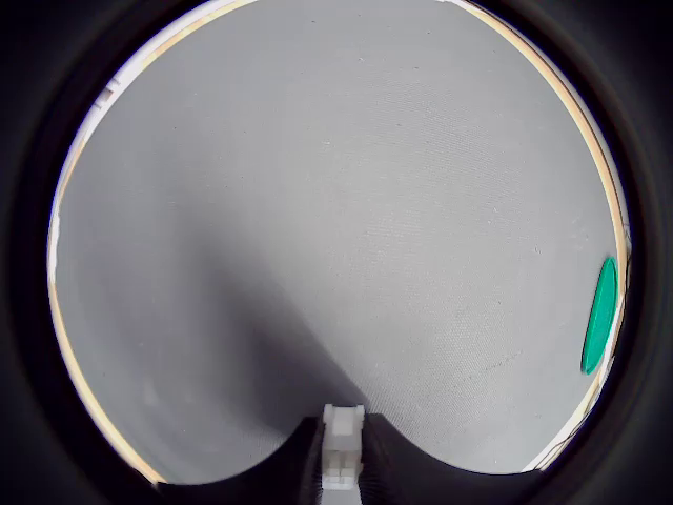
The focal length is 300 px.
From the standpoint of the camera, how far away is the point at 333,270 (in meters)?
0.079

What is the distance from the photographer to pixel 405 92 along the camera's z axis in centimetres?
8.0

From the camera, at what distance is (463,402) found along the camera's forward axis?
3.26 inches

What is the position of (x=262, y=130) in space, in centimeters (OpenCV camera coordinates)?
(-2.3, -3.9, 7.7)

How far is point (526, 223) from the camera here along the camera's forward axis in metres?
0.083

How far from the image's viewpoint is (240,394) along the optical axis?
0.079 meters

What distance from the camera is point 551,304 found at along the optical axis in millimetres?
84

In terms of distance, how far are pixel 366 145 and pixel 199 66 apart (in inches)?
3.23

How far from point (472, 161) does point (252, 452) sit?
0.128 meters

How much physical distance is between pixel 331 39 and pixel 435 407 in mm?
139

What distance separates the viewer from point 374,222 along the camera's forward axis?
8.0cm

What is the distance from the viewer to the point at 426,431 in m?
0.082

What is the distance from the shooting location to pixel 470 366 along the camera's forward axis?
0.082 metres

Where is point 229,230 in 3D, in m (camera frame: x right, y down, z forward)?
(-0.030, -0.008, 0.078)

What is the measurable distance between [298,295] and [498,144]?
8.5cm

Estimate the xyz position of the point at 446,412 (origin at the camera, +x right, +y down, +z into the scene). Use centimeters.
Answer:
(3.7, 5.3, 8.2)

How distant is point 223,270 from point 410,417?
7.4cm

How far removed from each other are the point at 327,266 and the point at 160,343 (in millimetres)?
63
